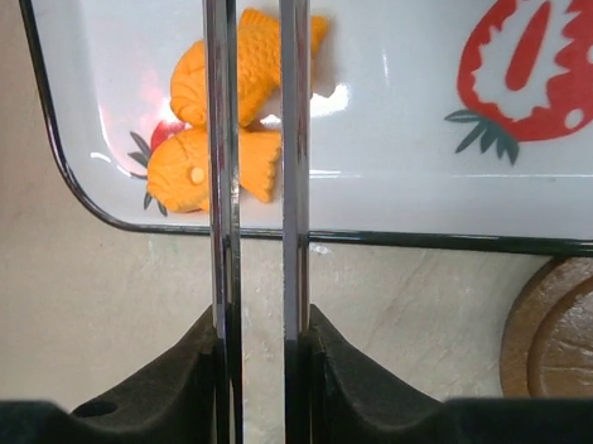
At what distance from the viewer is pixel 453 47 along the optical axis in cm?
17.0

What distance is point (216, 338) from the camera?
108mm

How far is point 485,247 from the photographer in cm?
16.8

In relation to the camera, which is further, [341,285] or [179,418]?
[341,285]

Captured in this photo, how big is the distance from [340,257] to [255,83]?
78 mm

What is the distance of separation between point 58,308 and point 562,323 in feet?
0.873

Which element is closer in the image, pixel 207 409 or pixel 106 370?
pixel 207 409

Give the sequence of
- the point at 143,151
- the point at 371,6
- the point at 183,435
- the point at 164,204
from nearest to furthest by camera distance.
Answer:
the point at 183,435
the point at 371,6
the point at 164,204
the point at 143,151

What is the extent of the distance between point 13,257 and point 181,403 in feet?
0.896

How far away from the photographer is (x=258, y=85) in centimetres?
18.1

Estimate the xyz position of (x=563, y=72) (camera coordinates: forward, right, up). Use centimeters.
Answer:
(16.0, 8.2, 4.6)

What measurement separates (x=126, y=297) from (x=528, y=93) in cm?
21.2

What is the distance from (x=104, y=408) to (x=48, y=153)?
226 millimetres

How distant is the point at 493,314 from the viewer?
19.1 centimetres

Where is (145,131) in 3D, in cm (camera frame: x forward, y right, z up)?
(22.6, -6.9, 4.1)

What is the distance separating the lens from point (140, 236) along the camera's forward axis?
0.250 meters

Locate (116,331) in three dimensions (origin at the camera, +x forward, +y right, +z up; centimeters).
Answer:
(27.6, -10.4, -6.3)

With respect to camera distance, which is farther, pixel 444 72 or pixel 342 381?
pixel 444 72

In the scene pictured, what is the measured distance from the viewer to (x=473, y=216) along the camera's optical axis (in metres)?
0.174

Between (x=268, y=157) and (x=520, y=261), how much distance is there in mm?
101

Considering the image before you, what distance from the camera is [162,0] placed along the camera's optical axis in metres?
0.206

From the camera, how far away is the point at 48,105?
22.7 centimetres

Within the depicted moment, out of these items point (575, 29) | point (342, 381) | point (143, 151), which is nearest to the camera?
point (342, 381)
